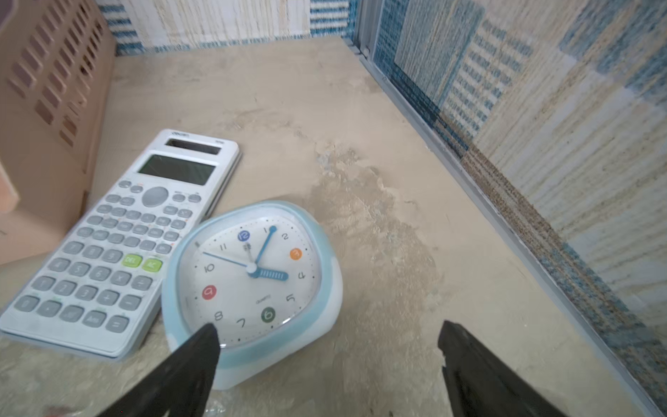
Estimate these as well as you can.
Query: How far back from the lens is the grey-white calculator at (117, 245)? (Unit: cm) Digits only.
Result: 16.4
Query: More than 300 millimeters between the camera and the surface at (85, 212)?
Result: no
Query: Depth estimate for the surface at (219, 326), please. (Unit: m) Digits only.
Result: 0.129
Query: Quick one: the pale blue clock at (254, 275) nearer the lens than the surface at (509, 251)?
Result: yes
